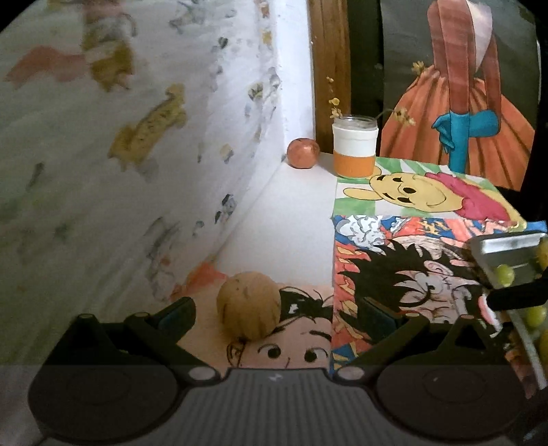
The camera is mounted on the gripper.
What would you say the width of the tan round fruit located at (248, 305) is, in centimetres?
about 4.9 cm
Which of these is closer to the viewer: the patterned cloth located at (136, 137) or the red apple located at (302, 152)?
the patterned cloth
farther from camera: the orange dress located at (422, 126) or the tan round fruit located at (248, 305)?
the orange dress
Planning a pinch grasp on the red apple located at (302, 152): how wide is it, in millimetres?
about 64 mm
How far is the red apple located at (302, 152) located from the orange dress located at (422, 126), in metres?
about 0.454 m
